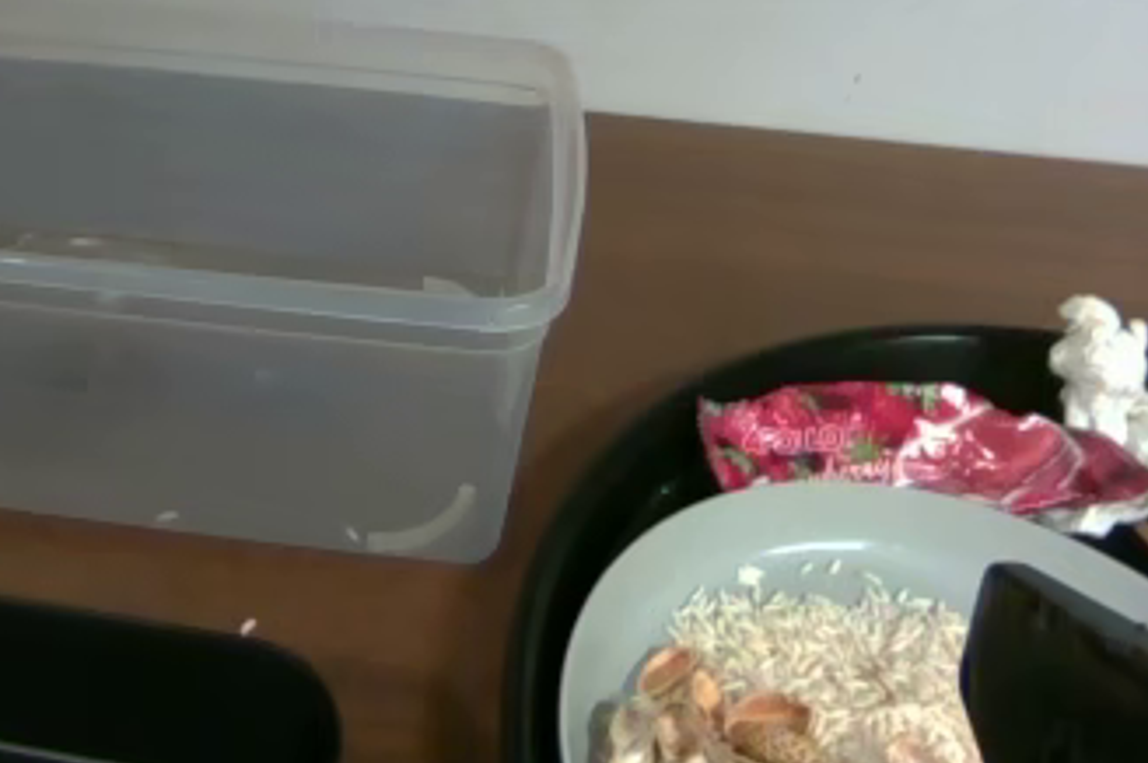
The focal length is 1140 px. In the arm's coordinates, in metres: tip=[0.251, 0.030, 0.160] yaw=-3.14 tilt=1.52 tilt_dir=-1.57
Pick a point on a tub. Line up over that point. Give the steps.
Tub: at (36, 264)
Spot straight below the gripper: below the image
Error right in the image ≈ -0.094 m
Error up in the image ≈ 0.176 m
Image right, in the arm's axes = (cos(yaw), sin(yaw)) = (cos(-3.14), sin(-3.14)) = (-1.000, -0.002)
Image up, in the arm's axes = (-sin(yaw), cos(yaw)) = (0.002, -1.000)
Move = error right × image right + error up × image up = -0.094 × (-1.000, -0.002) + 0.176 × (0.002, -1.000) = (0.094, -0.176) m
New position = tip + move = (0.251, 0.030) + (0.094, -0.176) = (0.345, -0.146) m
Length of the move = √(0.094² + (-0.176)²) = 0.200 m
Lined up before the move (within 0.02 m)? 0.200 ≥ 0.02, so no
